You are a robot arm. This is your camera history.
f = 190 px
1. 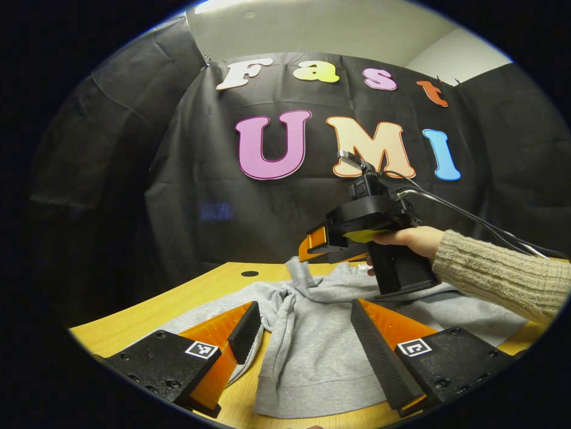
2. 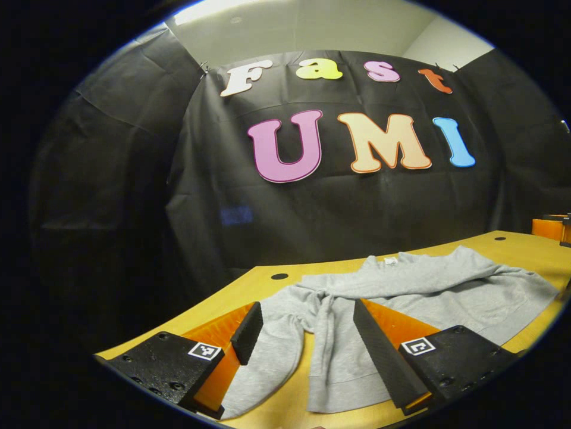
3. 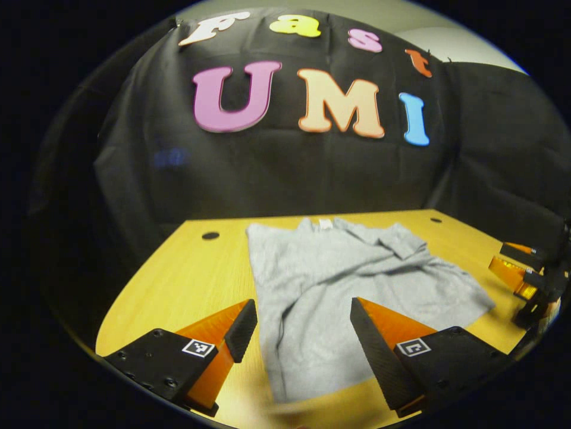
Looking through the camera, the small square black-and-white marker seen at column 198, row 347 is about 5.9 centimetres away.
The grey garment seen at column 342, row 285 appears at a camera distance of 28.6 centimetres.
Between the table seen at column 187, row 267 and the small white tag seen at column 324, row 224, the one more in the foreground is the table.
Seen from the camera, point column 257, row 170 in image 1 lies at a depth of 66.9 centimetres.
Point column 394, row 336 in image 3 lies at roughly 6.7 centimetres from the camera.
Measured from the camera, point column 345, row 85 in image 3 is 50.9 centimetres away.
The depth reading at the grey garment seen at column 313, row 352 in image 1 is 15.6 centimetres.
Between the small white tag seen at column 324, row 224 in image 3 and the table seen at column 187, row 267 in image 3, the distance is 40.6 centimetres.
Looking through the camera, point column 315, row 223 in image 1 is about 65.3 centimetres away.
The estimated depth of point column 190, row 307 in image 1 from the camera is 29.1 centimetres.
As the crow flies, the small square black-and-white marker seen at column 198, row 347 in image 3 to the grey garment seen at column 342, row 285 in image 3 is 27.2 centimetres.
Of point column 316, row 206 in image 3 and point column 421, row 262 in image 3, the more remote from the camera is point column 316, row 206 in image 3.
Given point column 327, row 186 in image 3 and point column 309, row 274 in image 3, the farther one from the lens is point column 327, row 186 in image 3.
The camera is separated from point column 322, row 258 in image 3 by 34.6 centimetres.
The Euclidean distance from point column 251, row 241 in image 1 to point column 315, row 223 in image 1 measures 24.1 centimetres.
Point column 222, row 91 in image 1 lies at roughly 70.6 centimetres from the camera.
